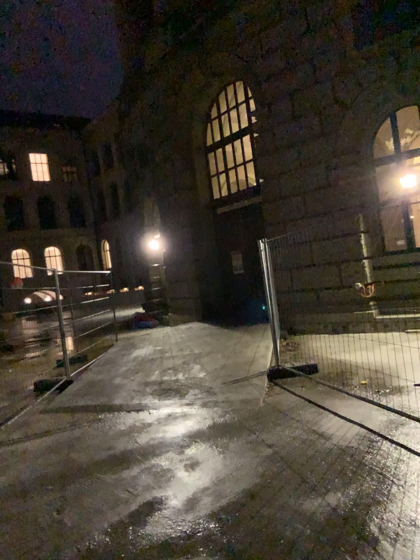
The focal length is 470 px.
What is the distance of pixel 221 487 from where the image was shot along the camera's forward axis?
10.5ft

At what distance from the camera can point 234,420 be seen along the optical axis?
467 centimetres

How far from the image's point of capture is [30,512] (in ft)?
10.4

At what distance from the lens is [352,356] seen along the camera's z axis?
183 inches

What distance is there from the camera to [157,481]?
3.42 metres

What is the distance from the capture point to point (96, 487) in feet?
11.3

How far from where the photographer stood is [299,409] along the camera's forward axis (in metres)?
4.75

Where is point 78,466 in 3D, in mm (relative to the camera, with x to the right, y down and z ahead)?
(-1094, 1613, 3920)

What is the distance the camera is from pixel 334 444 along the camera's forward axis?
12.3 ft

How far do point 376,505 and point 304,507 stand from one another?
1.40 ft

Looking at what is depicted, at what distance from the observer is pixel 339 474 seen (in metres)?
3.21

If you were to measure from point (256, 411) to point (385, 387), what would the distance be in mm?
1331

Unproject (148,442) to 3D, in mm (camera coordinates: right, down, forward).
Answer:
(-556, 1551, 4309)

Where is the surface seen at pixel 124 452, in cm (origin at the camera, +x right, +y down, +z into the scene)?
(-74, 157, 410)
